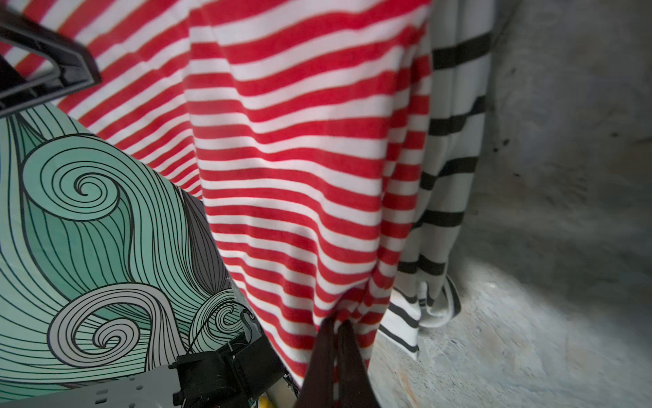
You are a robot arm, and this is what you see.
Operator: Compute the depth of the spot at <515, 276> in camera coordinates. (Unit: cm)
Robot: 8.8 cm
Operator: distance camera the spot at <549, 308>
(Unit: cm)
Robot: 8.3 cm
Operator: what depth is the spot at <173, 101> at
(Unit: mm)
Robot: 127 mm
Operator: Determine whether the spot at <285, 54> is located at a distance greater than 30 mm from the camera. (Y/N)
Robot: Y
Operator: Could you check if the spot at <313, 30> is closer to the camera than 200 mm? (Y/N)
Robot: Y
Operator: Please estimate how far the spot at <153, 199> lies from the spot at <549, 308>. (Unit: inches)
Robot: 23.1 in
